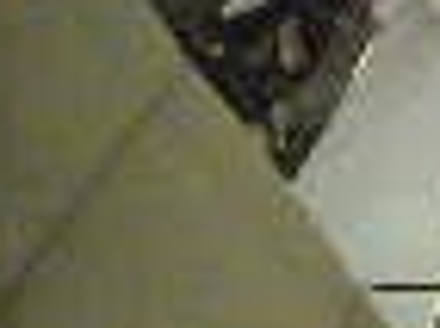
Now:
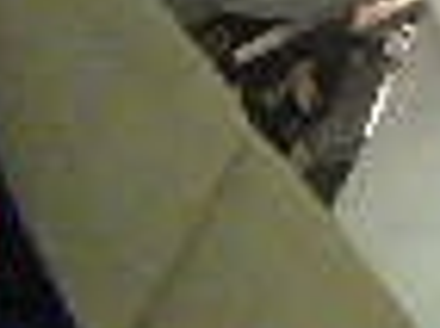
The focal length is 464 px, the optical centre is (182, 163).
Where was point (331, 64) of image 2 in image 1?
[320, 25]
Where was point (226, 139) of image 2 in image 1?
[156, 70]
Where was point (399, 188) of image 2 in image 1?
[371, 150]
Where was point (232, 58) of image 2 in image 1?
[214, 11]
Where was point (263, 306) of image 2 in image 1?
[183, 222]
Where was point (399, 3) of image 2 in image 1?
out of view
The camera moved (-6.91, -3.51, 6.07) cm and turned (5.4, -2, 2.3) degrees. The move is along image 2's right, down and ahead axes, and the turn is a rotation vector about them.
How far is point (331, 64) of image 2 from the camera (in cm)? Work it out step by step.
Match in image 1: (320, 25)
Lens distortion: too large to triangulate
Depth ≈ 582.9 cm
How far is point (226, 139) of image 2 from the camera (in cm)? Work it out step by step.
Match in image 1: (156, 70)
Lens distortion: small
With the camera's turn undone = (156, 70) rotated by (-5.4, 2, -2.3) degrees = (170, 116)
Disparity in x = 170 - 226 = -56 px
Pixels from centre = 170 - 182 = -12 px
Depth = (focal length * move right - pixels from centre * move ahead) / disparity = (464 * (-6.91) - (-12) * 6.07) / (-56) = (-3206.24 - (-72.84)) / (-56) = -3133.4 / (-56) = 56.0 cm
